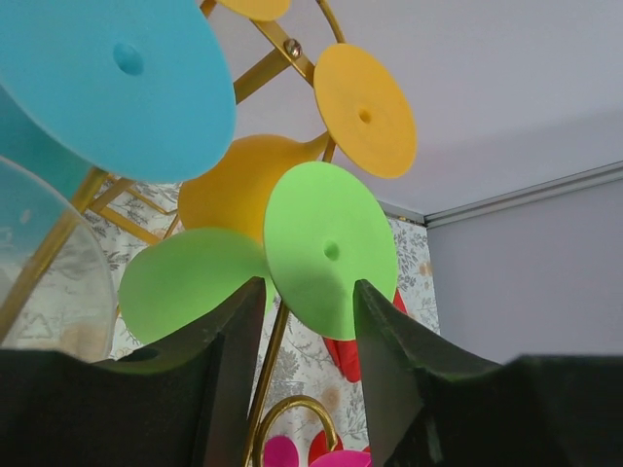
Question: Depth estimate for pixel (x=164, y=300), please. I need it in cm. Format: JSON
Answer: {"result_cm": 21.5}

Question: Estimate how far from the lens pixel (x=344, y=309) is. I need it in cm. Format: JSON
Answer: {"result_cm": 14.7}

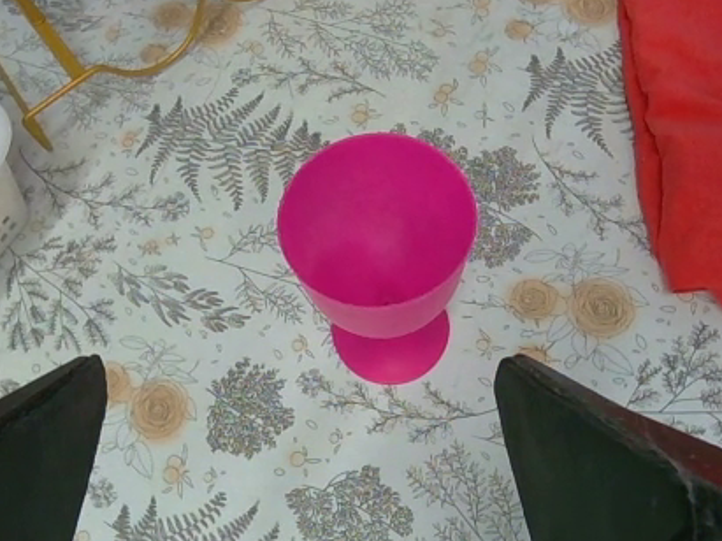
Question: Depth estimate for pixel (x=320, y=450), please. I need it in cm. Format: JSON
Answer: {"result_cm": 42.2}

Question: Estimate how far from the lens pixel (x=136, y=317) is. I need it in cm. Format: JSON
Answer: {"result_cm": 46.4}

